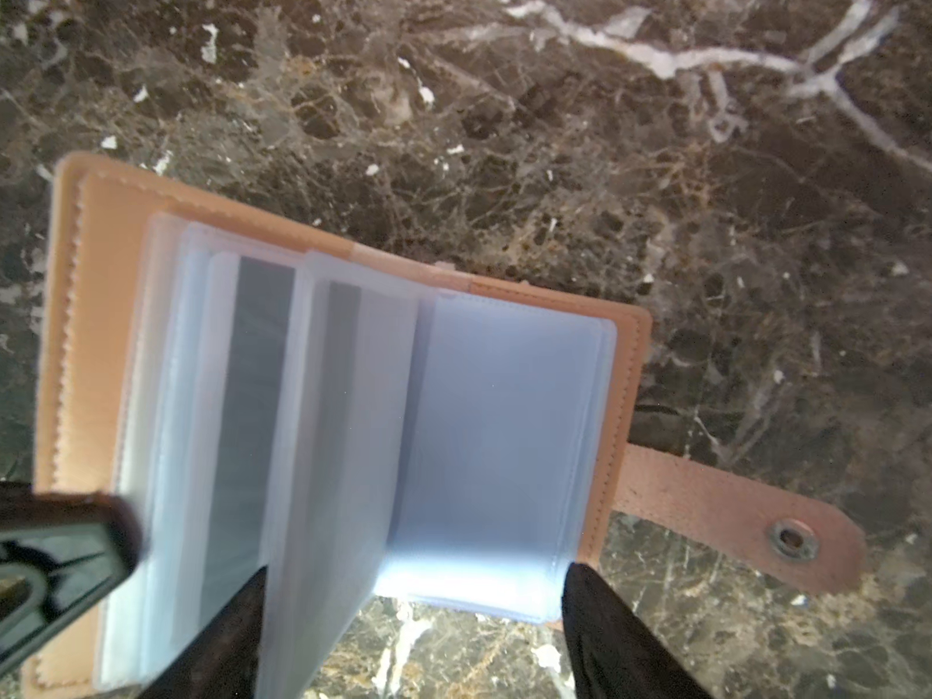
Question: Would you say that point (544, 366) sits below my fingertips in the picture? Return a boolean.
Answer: False.

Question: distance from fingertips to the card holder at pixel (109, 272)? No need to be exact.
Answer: The gap is 98 millimetres.

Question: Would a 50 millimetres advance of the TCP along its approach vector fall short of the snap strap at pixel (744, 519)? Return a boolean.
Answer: false

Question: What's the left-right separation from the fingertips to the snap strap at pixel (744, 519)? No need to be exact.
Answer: About 106 millimetres right.

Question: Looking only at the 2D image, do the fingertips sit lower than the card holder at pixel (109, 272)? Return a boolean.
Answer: True.

